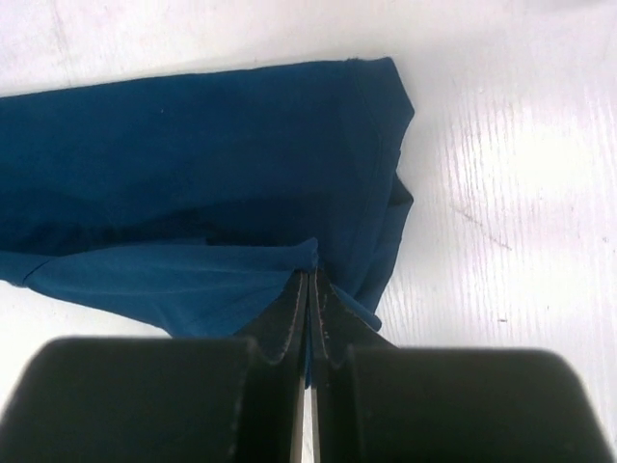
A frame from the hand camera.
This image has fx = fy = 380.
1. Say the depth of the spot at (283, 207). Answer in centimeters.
about 26.1 centimeters
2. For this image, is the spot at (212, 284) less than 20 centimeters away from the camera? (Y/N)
N
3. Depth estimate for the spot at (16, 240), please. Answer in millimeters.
about 328 millimeters
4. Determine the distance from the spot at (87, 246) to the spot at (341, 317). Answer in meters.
about 0.296 meters
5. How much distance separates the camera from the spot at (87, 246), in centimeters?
about 31.5 centimeters
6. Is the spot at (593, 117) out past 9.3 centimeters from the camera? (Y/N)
Y
